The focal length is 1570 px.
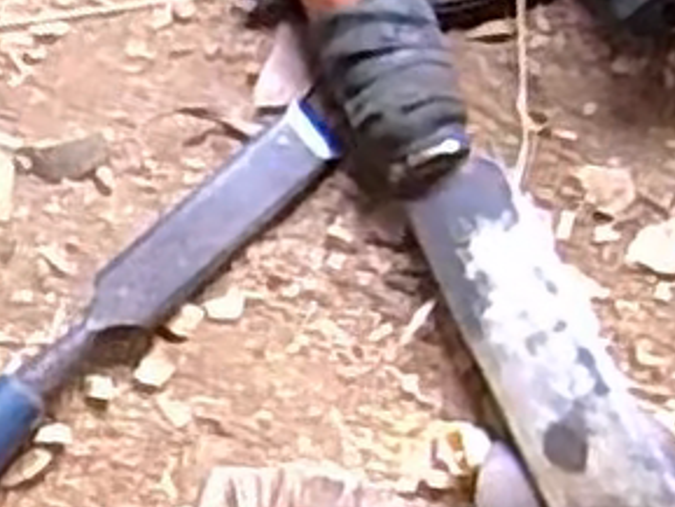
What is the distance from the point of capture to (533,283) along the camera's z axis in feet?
1.581

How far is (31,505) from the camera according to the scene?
0.476 metres

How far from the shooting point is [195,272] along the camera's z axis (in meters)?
0.494

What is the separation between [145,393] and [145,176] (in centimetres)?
7.2

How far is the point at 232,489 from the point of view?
0.436 m

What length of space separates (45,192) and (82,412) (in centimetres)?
7.5

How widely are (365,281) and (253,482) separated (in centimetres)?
9.0

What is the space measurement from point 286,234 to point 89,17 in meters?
0.105

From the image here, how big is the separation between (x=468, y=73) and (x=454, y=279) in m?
0.082

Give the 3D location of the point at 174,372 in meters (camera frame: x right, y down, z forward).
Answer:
(-0.051, 0.037, 0.490)

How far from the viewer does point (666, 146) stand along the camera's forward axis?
0.509 m

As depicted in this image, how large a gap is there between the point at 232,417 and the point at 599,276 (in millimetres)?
124

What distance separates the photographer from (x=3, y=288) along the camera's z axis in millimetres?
500

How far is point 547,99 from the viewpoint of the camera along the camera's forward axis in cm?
52.1

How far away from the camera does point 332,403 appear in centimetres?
48.4

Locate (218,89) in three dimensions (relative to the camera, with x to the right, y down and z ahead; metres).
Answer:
(-0.039, -0.054, 0.523)

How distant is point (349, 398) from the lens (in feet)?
1.591

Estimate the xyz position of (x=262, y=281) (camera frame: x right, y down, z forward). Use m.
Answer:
(-0.023, 0.009, 0.498)
